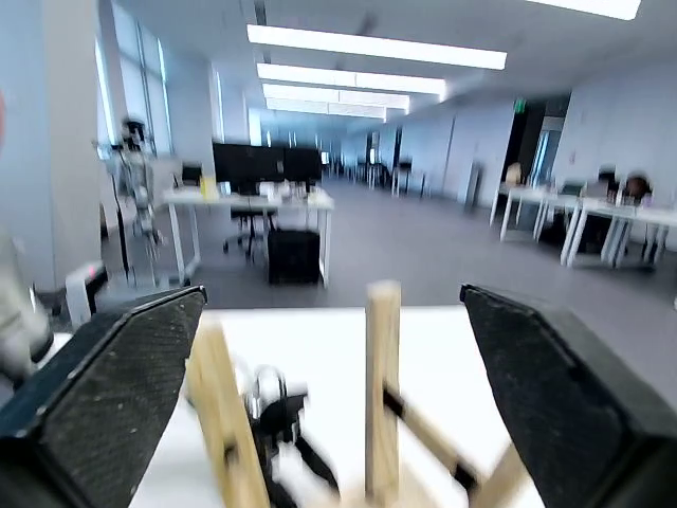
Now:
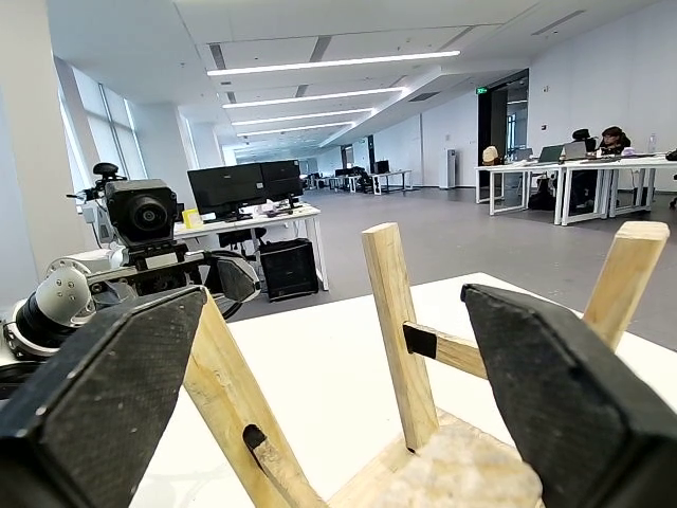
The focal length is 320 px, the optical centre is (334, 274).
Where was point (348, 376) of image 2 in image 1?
[328, 388]
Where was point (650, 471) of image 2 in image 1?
on the gripper
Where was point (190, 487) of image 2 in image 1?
[179, 463]
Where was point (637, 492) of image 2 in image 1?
on the gripper
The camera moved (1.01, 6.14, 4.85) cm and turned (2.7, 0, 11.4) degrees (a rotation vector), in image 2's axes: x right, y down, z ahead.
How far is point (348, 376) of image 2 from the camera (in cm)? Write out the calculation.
In image 1: (328, 388)
Lens distortion: small
With the camera's turn undone = (328, 388) rotated by (-2.7, 0, -11.4) degrees = (352, 404)
Disparity in y = 404 - 376 = 28 px
Pixels from centre = 404 - 274 = 130 px
Depth = (focal length * move down - pixels from centre * move ahead) / disparity = (320 * 6.14 - 130 * 4.85) / 28 = (1964.8 - 630.5) / 28 = 1334.3 / 28 = 47.7 cm
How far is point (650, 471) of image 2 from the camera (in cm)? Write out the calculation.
In image 1: it moves with the camera, so can't triangulate
Depth by eye ~ 4.6 cm
